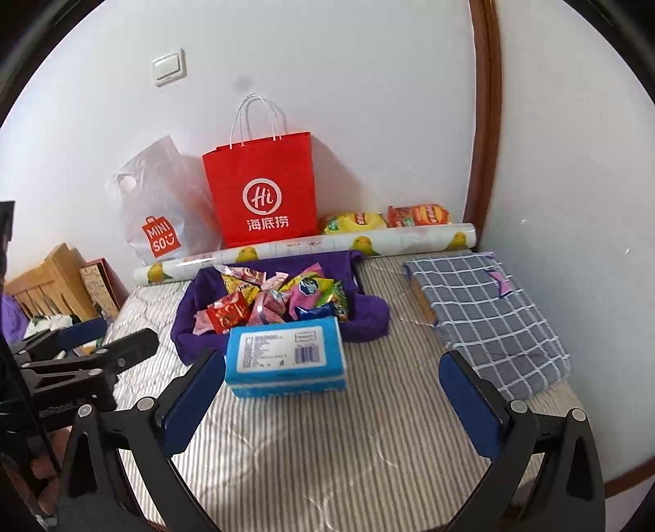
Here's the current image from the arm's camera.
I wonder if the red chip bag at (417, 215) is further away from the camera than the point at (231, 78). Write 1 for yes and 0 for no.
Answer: 1
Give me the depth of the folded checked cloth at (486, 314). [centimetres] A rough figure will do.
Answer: Somewhere near 38 centimetres.
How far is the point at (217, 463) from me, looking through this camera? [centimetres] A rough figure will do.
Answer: It's about 23 centimetres away.
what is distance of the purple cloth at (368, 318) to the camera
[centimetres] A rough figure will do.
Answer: The camera is 38 centimetres from the purple cloth at (368, 318).
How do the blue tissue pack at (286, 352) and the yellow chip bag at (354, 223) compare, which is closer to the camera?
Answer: Looks like the blue tissue pack.
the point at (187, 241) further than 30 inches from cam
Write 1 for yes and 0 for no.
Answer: 0
